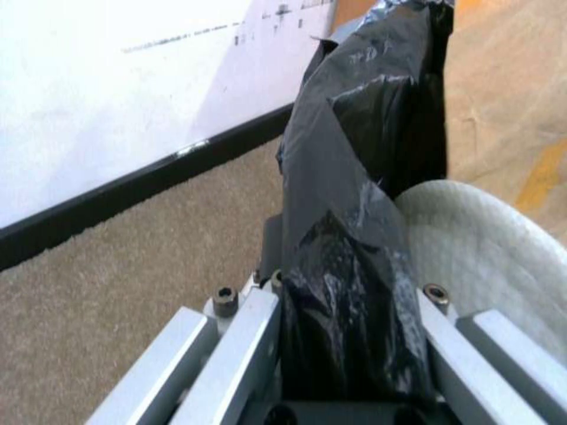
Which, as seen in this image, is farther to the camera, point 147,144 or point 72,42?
point 147,144

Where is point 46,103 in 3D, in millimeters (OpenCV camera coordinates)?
(-261, -90, 314)

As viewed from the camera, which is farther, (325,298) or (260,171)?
(260,171)

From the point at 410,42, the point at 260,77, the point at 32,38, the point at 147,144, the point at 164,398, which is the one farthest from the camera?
the point at 260,77

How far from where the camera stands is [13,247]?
0.384m

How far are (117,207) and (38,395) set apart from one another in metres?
0.205

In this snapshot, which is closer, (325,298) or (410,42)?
(325,298)

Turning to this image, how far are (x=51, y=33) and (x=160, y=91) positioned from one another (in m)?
0.124

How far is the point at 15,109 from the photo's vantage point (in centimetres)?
30.0

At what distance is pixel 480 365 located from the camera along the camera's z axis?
0.216ft

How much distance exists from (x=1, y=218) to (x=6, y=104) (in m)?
0.135

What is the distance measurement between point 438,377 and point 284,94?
51.0 cm

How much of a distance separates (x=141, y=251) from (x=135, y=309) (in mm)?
68

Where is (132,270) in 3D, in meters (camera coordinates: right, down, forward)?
(-0.223, 0.066, 0.424)

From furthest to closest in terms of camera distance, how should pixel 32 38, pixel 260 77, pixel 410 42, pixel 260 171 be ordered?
pixel 260 171 → pixel 260 77 → pixel 32 38 → pixel 410 42

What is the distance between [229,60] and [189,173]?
16.5 cm

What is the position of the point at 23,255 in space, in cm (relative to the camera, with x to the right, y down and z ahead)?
(-36.3, 4.6, 39.7)

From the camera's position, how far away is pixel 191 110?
17.12 inches

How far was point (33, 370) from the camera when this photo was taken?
1.152 feet

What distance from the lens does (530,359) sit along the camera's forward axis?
0.224 feet

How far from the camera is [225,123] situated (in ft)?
1.623

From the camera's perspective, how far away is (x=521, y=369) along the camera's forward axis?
0.067 metres

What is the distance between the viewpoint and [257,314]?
8.3 cm
